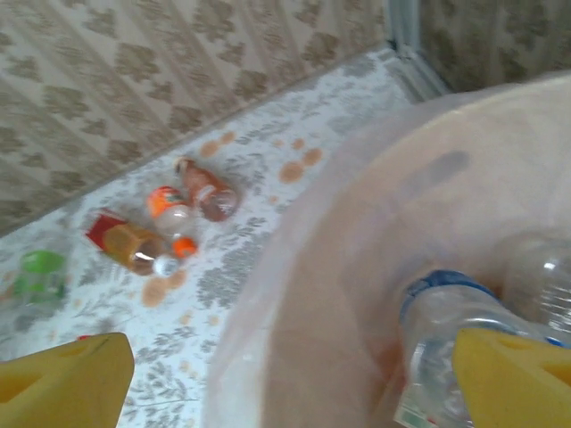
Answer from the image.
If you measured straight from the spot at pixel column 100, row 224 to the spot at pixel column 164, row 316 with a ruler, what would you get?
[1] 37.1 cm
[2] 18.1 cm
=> [2] 18.1 cm
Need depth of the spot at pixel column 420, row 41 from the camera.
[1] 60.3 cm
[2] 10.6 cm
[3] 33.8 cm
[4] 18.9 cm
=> [1] 60.3 cm
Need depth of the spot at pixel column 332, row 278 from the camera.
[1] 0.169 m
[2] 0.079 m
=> [1] 0.169 m
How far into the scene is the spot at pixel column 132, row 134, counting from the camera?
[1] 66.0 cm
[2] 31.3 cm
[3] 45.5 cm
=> [1] 66.0 cm
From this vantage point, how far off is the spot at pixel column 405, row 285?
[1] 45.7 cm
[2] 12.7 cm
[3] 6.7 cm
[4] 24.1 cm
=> [4] 24.1 cm
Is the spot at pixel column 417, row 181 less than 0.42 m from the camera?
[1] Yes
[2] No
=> [1] Yes
